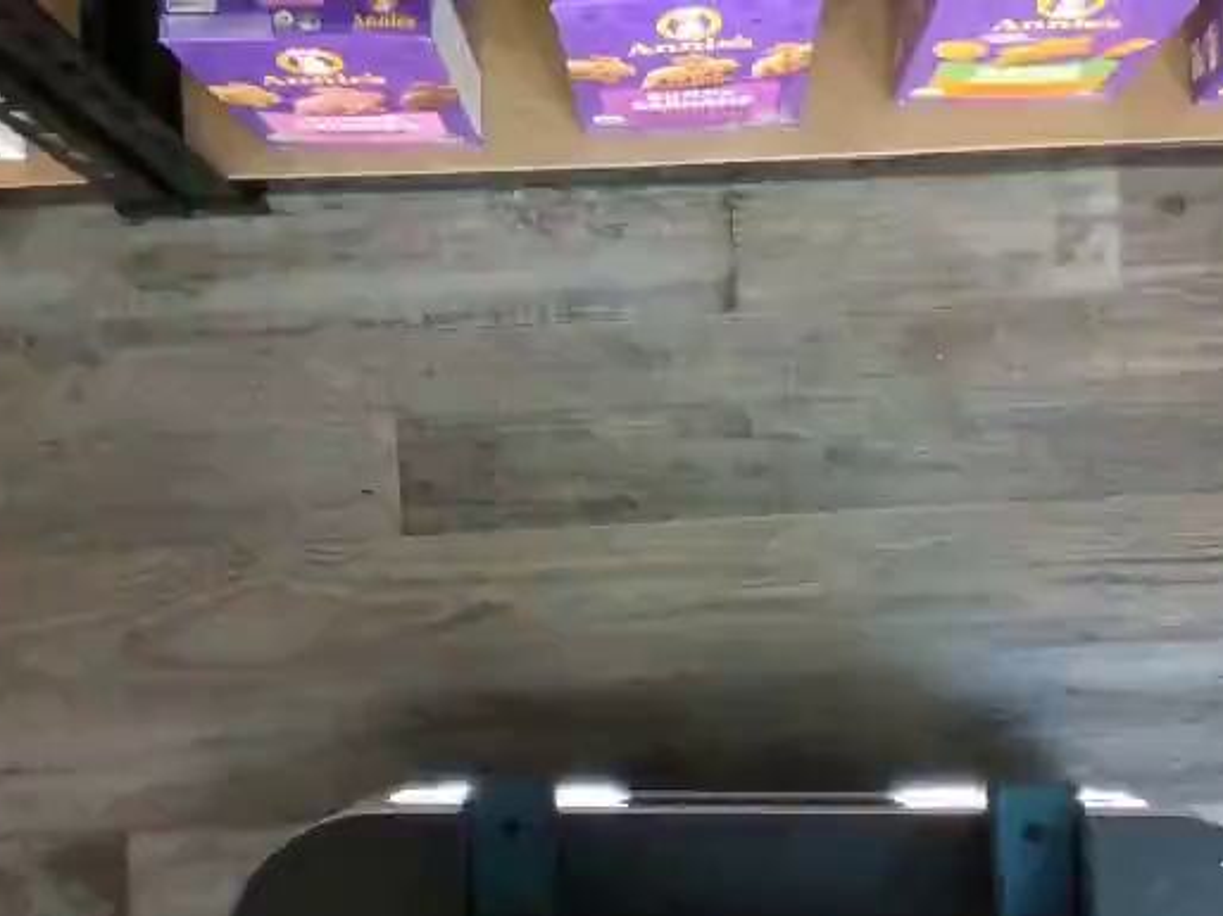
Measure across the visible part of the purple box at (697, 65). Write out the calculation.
Physical size ≈ 13.7 cm
Edge pixels: (567, 65), (807, 65)
Size in pixels = 807 − 567 = 240 px
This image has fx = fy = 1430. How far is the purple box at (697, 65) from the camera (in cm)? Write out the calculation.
Distance = focal length × physical size ÷ size in pixels = 1430 × 13.7 ÷ 240 = 81.6 cm
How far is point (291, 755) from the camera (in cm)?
99.7
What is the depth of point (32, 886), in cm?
100.0
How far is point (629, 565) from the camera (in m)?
0.99
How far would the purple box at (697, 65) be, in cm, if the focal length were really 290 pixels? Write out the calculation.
Distance = focal length × physical size ÷ size in pixels = 290 × 13.7 ÷ 240 = 16.6 cm
